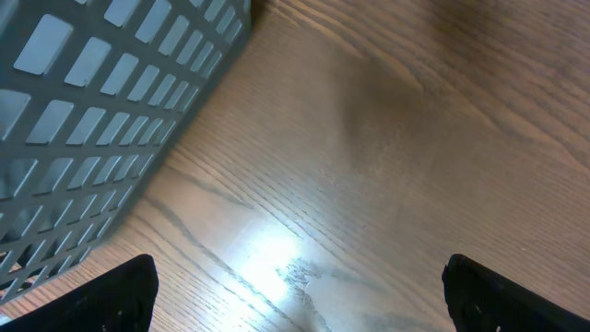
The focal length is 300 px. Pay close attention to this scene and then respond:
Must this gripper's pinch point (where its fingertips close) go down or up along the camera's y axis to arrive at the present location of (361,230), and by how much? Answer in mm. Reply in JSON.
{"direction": "down", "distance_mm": 28}

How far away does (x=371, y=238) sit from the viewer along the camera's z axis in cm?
29.0

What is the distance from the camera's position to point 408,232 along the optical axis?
0.28m

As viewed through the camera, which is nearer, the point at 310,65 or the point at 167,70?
the point at 167,70

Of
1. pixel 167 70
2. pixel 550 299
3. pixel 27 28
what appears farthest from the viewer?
pixel 550 299

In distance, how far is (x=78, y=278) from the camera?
0.34 meters

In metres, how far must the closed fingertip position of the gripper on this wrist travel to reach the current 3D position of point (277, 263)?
0.22

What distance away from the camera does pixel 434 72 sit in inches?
11.11

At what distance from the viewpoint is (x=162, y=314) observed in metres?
0.32

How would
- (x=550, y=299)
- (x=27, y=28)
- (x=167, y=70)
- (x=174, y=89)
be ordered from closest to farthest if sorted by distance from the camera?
(x=27, y=28) < (x=167, y=70) < (x=174, y=89) < (x=550, y=299)

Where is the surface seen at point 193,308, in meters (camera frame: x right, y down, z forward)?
(-0.111, 0.151, 0.318)

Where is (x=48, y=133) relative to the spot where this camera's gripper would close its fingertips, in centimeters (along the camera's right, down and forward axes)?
(-12.7, -5.1, 5.8)

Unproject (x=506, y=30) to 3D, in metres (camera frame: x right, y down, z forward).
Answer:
(0.193, -0.125, 0.273)

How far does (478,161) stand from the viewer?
0.28 meters

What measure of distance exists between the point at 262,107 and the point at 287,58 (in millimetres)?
56

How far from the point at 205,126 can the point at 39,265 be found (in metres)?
0.18

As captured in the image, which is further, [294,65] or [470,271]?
[294,65]

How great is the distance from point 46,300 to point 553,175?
54.9cm

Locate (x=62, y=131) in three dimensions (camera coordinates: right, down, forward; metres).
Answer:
(-0.126, -0.019, 0.159)

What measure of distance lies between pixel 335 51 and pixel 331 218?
0.543 feet

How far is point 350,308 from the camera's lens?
29.2 cm

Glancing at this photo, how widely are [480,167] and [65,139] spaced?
31.9 centimetres

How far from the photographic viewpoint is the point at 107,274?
8.0cm

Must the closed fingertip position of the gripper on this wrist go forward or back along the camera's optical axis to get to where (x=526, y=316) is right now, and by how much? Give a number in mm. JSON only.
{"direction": "back", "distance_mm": 34}

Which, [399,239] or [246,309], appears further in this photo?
[246,309]

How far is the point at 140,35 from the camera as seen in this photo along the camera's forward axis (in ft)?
0.54

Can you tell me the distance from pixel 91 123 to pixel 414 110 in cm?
25.9
